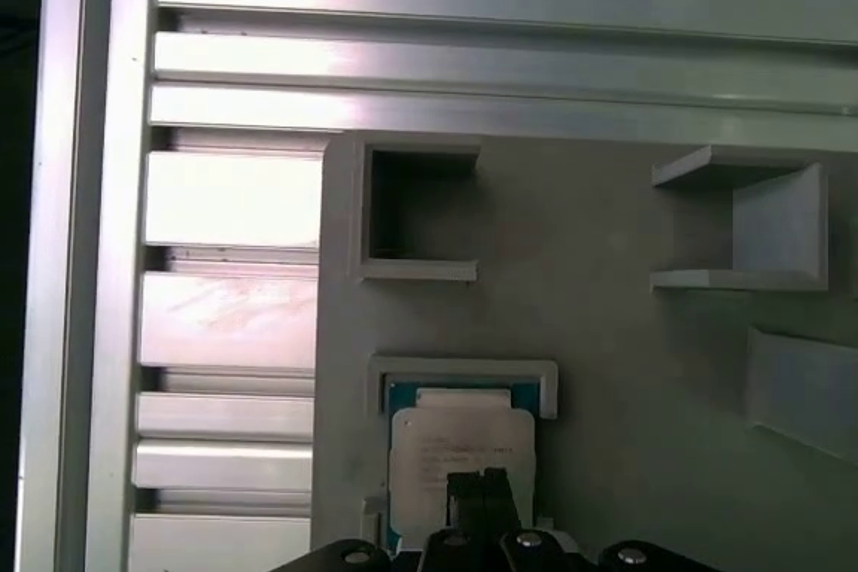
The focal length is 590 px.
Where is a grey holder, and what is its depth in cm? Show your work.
Position in the image: (776, 246)
Edge pixels: (739, 290), (741, 150)
Apparent size = sqrt((741 - 739)^2 + (290 - 150)^2) = 140 px
Actual size: about 3.8 cm
Distance from the camera = focal length * actual size / apparent size = 590 * 3.8 / 140 = 16.0 cm
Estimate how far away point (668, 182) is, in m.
0.186
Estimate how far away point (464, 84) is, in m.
0.200
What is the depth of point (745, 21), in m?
0.203
